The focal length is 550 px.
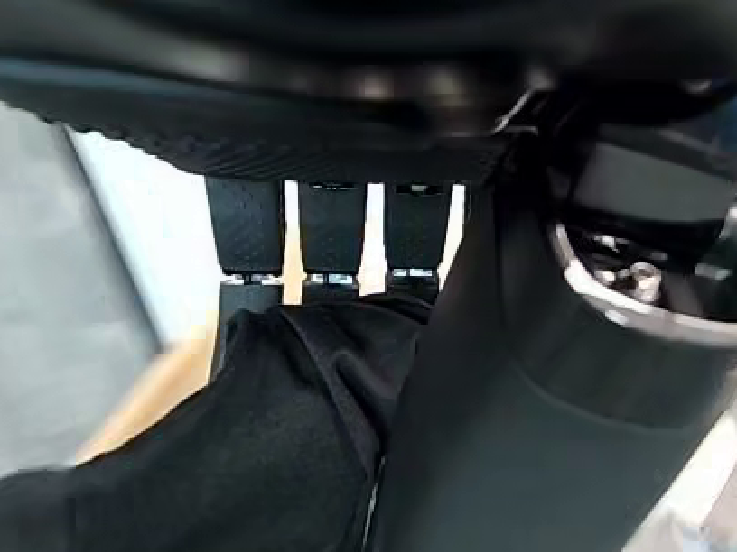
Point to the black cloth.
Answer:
[205, 520]

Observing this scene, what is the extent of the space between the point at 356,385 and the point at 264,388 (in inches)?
0.65

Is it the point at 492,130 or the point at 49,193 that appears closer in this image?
the point at 492,130

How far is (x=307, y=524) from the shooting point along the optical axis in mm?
87

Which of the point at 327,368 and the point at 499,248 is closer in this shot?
the point at 499,248

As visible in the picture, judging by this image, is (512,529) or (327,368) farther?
(327,368)

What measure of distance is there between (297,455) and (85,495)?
31 millimetres

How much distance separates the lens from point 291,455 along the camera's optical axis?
89mm

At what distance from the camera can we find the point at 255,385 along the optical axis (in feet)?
0.32

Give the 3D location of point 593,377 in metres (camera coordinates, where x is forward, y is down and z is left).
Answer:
(0.057, 0.011, -0.024)

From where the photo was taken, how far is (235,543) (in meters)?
0.08

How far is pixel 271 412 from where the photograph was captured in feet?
0.31

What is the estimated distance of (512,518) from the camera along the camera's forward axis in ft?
0.23

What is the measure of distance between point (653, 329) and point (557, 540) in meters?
0.04

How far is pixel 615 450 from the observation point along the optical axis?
0.06 meters

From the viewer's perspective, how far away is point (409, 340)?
114mm

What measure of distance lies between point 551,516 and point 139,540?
0.06 m

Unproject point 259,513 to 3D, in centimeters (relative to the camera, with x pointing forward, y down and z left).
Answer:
(8.5, 3.7, 1.7)
